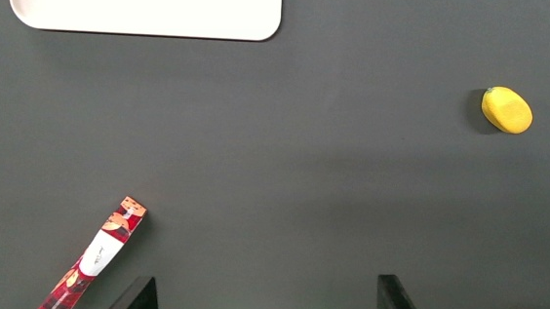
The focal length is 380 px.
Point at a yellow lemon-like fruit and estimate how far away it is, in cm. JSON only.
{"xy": [507, 109], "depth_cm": 54.6}
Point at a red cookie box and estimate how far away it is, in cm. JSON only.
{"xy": [88, 264], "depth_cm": 57.5}
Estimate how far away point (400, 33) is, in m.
0.557
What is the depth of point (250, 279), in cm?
66.7
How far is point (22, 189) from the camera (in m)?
0.614
